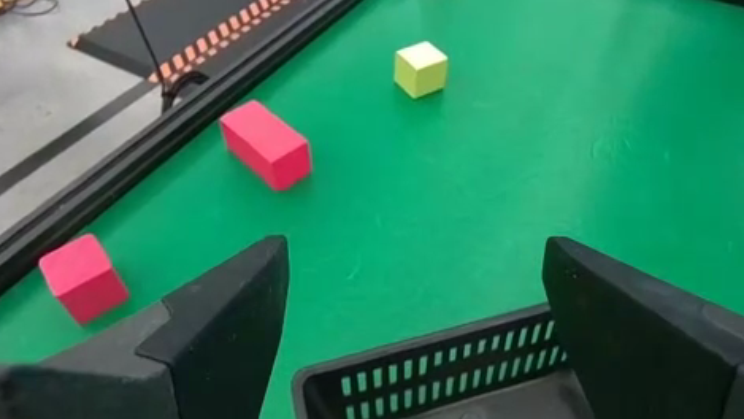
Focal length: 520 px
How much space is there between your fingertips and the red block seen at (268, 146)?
about 24.4 centimetres
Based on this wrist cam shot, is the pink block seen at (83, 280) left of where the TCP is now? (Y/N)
Y
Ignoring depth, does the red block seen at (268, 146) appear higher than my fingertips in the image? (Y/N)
Y
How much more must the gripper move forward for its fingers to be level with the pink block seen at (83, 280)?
about 13.6 centimetres
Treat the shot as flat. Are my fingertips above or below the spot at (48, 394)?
above
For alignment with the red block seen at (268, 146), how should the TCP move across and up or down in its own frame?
left by 7.8 centimetres, then down by 4.1 centimetres
